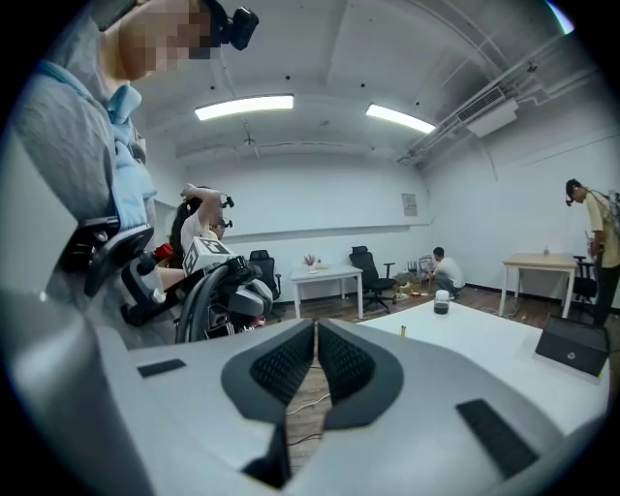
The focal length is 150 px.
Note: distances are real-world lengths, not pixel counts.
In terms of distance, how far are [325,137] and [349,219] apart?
1636 mm

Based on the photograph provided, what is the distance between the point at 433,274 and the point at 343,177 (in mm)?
2558

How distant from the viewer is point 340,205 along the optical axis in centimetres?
278.4

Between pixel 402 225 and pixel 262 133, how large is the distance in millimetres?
3424

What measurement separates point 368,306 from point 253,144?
10.952ft

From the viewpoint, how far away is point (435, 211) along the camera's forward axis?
9.484 feet

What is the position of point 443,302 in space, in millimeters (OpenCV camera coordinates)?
(590, 257, 517)

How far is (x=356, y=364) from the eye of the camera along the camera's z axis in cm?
7.4

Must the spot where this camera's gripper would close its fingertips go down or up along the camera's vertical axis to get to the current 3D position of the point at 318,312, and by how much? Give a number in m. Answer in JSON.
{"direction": "down", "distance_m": 1.055}

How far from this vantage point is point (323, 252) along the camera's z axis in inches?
110.26

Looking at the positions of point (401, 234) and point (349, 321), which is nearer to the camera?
point (349, 321)

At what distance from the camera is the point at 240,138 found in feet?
6.828

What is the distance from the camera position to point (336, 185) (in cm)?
277.1

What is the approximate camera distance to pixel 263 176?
257.4cm

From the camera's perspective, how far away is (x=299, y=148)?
8.201ft

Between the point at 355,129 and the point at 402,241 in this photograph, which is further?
the point at 402,241

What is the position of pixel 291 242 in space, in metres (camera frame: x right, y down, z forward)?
(-0.461, -0.086, 2.714)

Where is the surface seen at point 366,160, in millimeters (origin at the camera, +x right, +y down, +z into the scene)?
(1145, -1947, 2862)

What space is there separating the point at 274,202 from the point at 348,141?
1.817 metres

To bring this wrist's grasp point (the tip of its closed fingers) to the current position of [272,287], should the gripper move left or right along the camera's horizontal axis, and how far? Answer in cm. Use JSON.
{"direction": "left", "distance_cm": 74.6}

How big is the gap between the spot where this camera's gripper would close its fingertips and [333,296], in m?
2.944

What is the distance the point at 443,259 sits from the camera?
206.8cm

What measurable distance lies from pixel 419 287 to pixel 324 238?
233.3 centimetres

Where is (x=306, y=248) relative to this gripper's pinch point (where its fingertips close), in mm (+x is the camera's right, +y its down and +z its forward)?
(-161, -29, 2650)
